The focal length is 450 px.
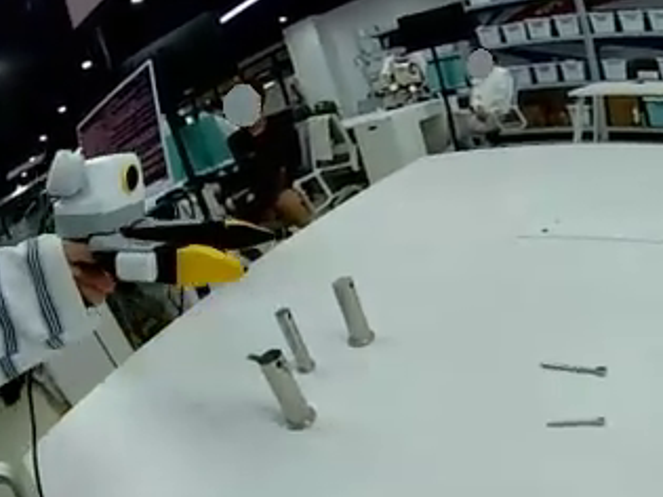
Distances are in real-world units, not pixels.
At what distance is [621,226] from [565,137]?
469.7cm

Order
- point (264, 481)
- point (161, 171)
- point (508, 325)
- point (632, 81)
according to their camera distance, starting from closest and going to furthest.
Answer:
point (264, 481) → point (508, 325) → point (161, 171) → point (632, 81)

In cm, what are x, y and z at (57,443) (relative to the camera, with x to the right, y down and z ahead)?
(-34.6, 21.3, 43.9)

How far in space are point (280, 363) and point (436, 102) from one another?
402.5cm

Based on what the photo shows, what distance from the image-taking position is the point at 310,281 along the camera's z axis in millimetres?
610

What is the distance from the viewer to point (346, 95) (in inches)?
238.56

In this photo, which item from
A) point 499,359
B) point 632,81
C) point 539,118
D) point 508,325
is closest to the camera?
point 499,359

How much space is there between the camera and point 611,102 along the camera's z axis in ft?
12.948

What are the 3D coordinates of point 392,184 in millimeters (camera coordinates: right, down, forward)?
(138, -152, 1028)

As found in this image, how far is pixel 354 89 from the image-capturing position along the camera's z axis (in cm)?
608.7

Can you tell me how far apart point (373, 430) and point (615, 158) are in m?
0.798

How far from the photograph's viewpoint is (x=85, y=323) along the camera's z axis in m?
0.327

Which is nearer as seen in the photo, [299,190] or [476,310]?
[476,310]

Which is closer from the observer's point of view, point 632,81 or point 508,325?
point 508,325

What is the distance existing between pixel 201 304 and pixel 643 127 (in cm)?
483.5

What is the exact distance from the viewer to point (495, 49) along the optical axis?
474.5cm

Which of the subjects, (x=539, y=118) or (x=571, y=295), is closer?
(x=571, y=295)

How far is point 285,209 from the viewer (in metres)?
2.476

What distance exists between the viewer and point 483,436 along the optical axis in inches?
10.06

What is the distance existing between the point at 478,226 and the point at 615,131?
4.604 metres

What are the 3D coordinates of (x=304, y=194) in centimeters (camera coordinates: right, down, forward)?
(-16.2, -32.2, 264.4)

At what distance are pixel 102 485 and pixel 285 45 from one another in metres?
6.597

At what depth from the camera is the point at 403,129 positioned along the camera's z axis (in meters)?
3.542
